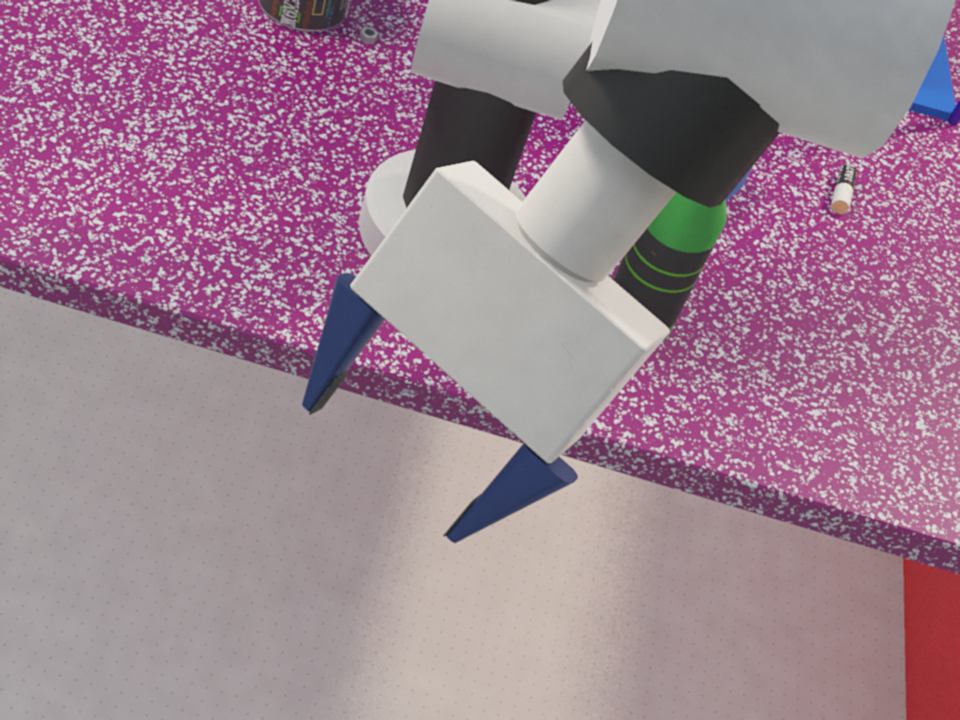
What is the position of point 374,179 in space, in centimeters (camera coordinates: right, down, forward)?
(-7.4, -12.7, 108.2)

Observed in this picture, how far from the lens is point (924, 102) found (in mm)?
1360

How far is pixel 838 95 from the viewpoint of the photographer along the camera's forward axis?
0.49 m

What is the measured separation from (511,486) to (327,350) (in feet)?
0.29

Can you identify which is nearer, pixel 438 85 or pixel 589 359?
pixel 589 359

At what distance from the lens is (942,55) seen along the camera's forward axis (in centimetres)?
141.7

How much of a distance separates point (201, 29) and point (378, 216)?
0.26m

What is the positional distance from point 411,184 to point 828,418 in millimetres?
338

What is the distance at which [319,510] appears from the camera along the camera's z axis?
187.7 centimetres

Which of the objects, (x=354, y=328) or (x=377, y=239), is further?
(x=377, y=239)

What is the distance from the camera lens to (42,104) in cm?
110.0

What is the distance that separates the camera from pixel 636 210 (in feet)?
1.76

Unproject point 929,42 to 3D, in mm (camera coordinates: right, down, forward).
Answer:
(141, -99, 480)

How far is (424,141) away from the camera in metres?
1.03

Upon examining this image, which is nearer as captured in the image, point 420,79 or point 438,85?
point 438,85

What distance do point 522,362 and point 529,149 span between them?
666mm

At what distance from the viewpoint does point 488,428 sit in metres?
1.03
